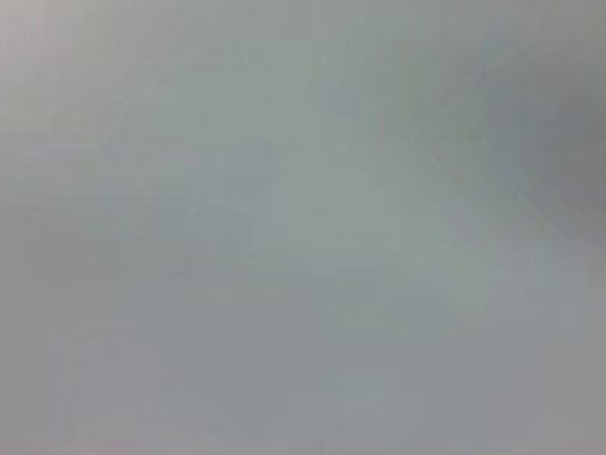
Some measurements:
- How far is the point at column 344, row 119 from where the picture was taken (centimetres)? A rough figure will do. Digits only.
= 24
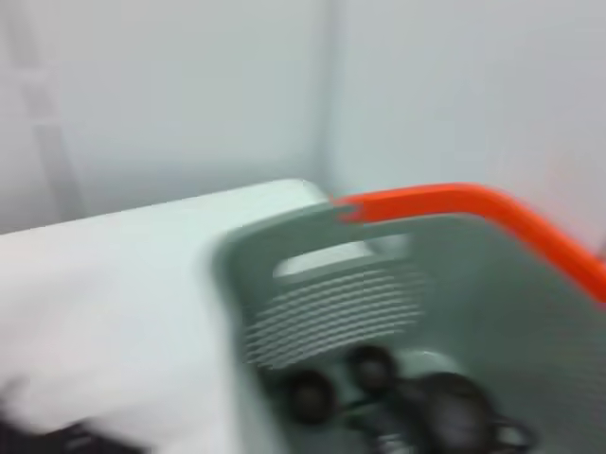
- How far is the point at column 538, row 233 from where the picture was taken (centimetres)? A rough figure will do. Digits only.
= 43
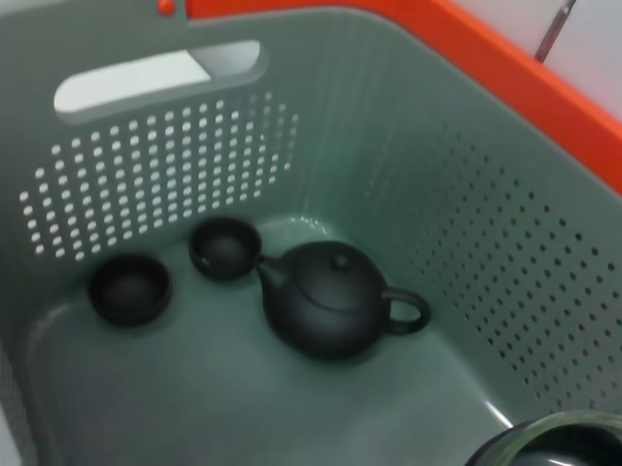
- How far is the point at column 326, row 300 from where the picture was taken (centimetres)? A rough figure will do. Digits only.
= 34
